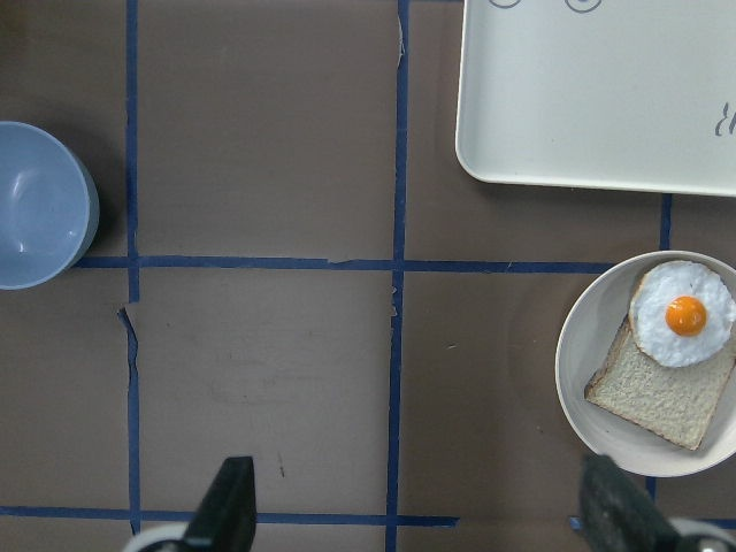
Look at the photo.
- How far is the surface at (567, 37) to the plate at (570, 367)? [mm]
- 292 millimeters.
- What's the distance from my viewpoint to the plate at (570, 367)? [mm]
- 474 millimeters.
- what depth is the surface at (112, 422) at
[mm]
- 494 millimeters.
- please estimate depth for the surface at (211, 383)
[mm]
- 491 millimeters.
- Please estimate how far the surface at (119, 466) lies from the surface at (89, 350). [mm]
- 112 millimeters.
